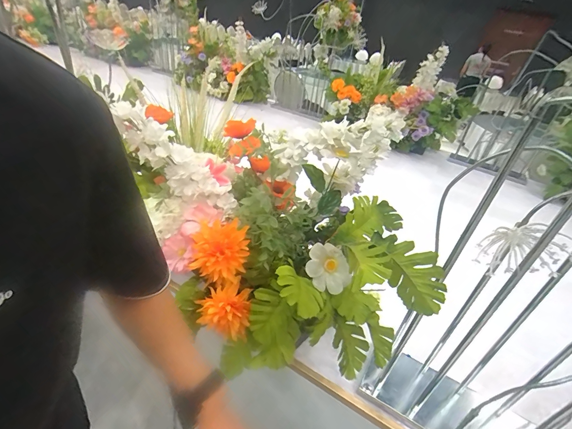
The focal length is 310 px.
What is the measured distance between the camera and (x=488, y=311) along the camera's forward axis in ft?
2.016

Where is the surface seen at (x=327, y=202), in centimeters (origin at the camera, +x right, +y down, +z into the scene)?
(10.5, -3.0, 78.4)

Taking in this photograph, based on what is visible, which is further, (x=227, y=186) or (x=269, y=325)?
(x=227, y=186)

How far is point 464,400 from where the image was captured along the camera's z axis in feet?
2.637

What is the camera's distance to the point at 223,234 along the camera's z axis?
669 mm

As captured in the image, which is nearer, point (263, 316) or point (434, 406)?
point (263, 316)

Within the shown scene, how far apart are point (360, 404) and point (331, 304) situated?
0.335 meters

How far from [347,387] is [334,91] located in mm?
2137

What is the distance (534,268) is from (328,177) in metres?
0.434

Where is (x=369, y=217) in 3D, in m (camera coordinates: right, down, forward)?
(0.175, 0.006, 0.648)

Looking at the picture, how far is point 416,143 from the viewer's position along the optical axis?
215.7cm

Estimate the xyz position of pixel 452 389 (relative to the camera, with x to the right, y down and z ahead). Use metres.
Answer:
(0.440, 0.463, 0.817)

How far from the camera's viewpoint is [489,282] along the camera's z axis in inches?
22.52

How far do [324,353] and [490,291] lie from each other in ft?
1.607

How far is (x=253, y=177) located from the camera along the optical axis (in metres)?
0.814

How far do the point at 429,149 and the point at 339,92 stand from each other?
34.41 inches

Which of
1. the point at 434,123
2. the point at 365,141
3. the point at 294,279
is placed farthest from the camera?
the point at 434,123

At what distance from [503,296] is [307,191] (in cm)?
49.0

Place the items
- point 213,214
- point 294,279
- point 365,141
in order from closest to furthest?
1. point 294,279
2. point 365,141
3. point 213,214

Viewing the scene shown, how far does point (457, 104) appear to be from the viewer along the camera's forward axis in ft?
6.690

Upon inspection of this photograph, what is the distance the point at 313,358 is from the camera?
34.74 inches

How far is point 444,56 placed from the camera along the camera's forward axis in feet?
6.023

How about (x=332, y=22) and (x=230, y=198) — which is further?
(x=332, y=22)
